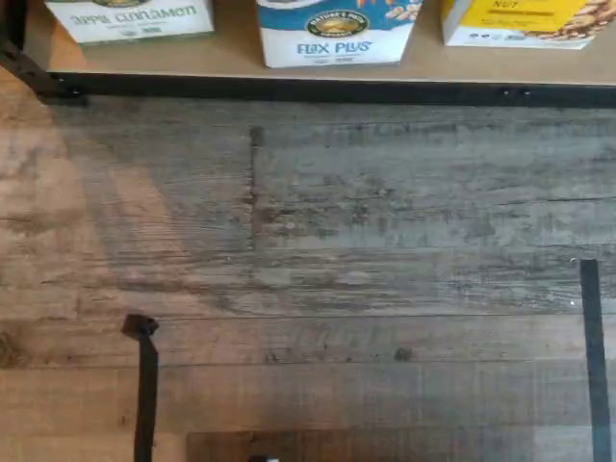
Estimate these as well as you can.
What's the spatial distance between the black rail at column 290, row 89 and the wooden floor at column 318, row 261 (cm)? Around 17.6 centimetres.
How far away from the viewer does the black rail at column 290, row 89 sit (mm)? Depth: 573 millimetres.
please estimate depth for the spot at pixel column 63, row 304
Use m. About 0.598 metres from the camera.
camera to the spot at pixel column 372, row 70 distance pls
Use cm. Roughly 54.3 centimetres.
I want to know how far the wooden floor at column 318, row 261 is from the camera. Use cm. Roughly 60.3 centimetres.
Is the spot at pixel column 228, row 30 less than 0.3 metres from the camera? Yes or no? No.
